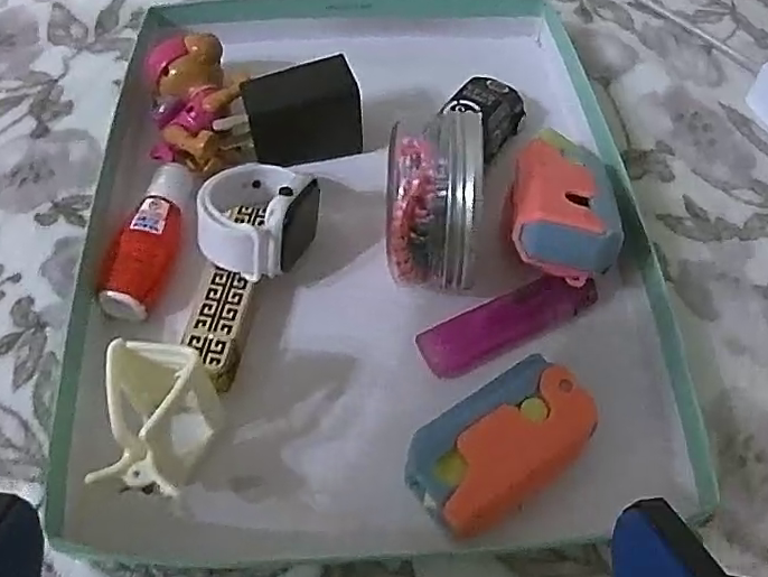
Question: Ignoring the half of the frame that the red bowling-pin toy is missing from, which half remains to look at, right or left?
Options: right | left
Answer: left

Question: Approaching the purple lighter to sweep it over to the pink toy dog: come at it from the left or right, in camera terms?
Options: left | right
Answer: right

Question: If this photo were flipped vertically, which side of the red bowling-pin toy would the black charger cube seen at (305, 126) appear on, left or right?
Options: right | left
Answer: right

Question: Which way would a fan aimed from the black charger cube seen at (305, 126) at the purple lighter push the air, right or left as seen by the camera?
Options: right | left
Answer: right

